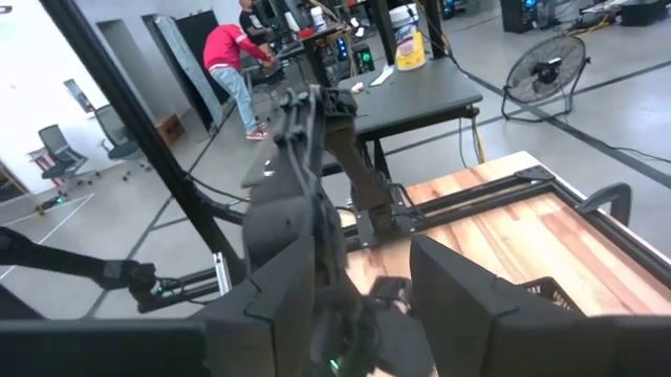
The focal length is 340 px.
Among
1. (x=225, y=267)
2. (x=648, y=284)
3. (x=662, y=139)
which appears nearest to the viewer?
(x=648, y=284)

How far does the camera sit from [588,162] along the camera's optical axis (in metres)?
2.043

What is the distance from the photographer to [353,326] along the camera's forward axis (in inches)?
11.83

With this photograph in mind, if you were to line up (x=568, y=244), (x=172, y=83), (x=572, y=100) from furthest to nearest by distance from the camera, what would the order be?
1. (x=172, y=83)
2. (x=572, y=100)
3. (x=568, y=244)

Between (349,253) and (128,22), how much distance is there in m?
5.970

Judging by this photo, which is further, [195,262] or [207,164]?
[207,164]

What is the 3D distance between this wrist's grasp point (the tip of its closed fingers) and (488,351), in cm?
5.1

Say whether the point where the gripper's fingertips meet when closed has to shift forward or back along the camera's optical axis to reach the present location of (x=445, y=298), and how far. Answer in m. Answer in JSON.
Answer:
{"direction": "back", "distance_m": 0.029}

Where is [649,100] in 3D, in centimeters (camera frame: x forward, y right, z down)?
(235.4, 222.4, -63.5)

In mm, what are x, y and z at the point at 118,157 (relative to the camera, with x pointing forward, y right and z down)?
(4544, -2876, -444)

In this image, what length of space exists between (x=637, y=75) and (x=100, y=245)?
15.997 ft

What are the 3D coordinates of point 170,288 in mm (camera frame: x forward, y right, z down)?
(851, -408, 247)

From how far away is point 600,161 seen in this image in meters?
2.017

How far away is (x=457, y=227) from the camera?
731 millimetres

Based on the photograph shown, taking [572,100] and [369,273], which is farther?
[572,100]

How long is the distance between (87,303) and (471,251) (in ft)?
9.243

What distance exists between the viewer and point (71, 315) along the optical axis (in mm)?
2377

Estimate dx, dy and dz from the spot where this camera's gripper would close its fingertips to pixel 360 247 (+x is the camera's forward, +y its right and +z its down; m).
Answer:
(0.665, 0.053, 0.112)

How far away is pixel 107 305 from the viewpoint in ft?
7.710

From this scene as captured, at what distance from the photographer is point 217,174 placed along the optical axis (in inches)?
147.47

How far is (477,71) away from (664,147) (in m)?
2.269

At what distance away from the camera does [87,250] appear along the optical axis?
3.201m

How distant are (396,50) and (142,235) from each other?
113.77 inches

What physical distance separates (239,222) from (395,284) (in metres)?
0.431

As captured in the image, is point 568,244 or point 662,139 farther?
point 662,139

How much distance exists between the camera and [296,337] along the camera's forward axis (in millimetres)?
78

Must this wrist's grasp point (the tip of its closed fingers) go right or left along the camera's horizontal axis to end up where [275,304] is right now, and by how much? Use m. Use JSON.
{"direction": "left", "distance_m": 0.021}
